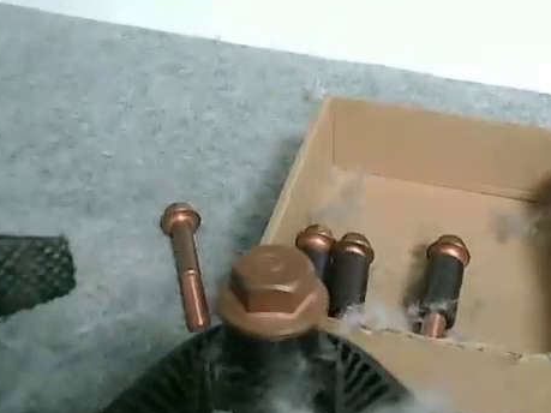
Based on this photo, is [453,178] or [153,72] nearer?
[453,178]

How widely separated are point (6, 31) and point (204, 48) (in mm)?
175

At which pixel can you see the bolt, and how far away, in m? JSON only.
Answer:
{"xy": [271, 292], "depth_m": 0.105}

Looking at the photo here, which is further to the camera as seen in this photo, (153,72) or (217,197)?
(153,72)

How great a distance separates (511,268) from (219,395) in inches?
8.72

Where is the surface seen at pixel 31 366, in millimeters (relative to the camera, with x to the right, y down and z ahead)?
(-101, 66, 227)

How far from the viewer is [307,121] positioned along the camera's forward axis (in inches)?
15.77

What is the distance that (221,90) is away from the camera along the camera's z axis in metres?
0.433

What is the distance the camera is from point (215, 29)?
1.653 feet

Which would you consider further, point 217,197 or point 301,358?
point 217,197

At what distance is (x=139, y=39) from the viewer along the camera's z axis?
19.80 inches

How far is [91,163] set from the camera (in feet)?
1.144

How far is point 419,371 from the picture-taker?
0.197 meters

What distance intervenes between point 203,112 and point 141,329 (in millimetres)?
204

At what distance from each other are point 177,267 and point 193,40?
0.972 feet

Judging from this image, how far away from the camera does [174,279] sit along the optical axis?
271 mm

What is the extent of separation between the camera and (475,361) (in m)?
0.186

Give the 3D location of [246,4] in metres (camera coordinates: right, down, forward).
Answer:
(-0.024, -0.174, 0.482)
